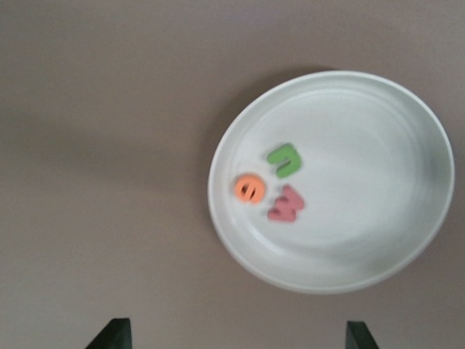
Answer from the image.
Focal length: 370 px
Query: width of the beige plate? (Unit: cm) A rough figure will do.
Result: 20 cm
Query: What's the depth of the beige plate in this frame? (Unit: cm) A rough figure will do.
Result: 30 cm
